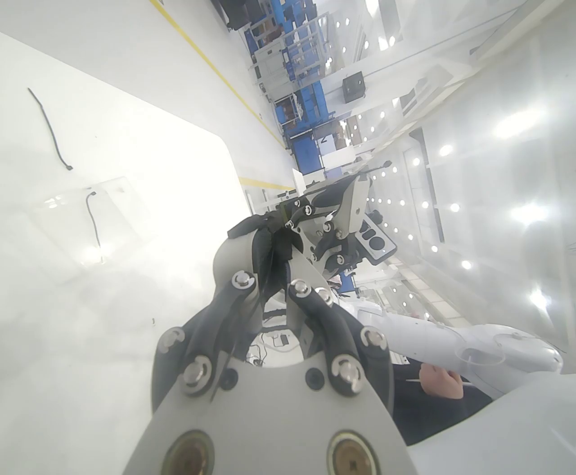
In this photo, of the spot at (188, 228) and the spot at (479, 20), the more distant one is the spot at (479, 20).
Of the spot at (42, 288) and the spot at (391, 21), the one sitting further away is the spot at (391, 21).
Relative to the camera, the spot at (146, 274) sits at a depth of 31.3 centimetres.
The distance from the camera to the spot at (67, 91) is 27.6 centimetres.
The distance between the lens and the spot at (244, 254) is 10.7 centimetres.
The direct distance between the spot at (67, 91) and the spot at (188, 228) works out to 26.0 centimetres.
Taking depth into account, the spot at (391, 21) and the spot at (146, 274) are 657.2 centimetres apart.
